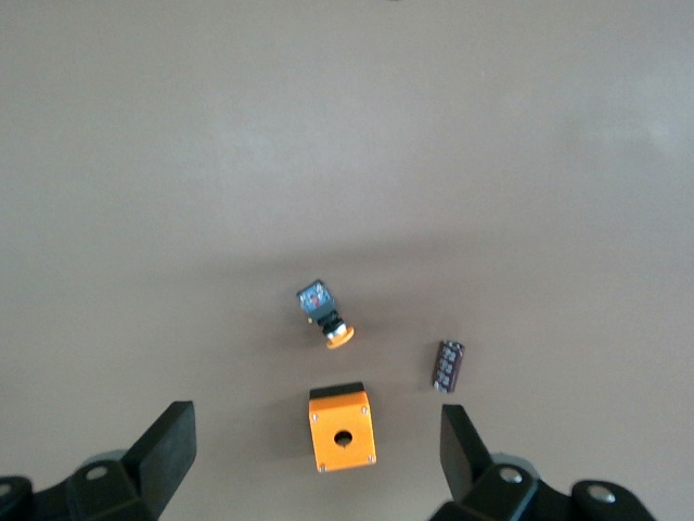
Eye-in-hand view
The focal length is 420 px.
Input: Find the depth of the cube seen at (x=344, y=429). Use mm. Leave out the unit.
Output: 496
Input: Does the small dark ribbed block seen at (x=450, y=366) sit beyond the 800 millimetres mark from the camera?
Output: no
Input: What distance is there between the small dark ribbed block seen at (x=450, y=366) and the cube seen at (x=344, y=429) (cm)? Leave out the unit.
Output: 15.4
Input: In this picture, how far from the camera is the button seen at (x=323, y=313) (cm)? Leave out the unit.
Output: 51.5
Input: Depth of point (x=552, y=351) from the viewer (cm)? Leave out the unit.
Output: 57.0
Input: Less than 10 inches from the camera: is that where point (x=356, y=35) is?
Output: no
